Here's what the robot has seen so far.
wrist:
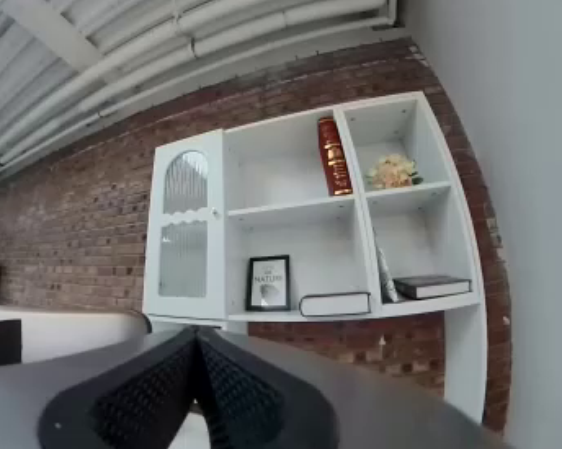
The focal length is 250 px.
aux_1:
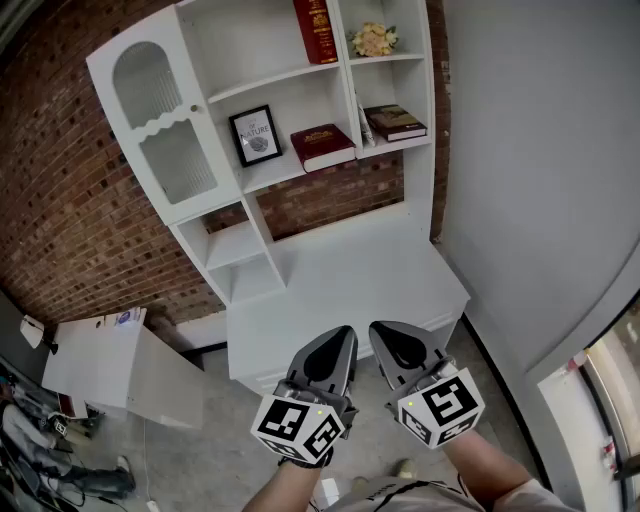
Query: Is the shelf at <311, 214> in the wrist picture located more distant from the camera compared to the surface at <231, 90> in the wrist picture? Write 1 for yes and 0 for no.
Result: 0
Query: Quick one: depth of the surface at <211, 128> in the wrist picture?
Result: Roughly 1246 millimetres.
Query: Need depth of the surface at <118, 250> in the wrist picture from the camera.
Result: Roughly 1152 millimetres.
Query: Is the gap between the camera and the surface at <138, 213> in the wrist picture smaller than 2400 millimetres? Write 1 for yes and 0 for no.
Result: 1
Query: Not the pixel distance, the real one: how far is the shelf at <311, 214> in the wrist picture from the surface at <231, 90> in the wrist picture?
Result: Roughly 944 millimetres.
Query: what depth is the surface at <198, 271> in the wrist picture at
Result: Roughly 718 millimetres.
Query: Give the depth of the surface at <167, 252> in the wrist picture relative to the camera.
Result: Roughly 753 millimetres.
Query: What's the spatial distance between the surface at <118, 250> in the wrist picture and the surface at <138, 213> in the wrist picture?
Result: Roughly 242 millimetres.
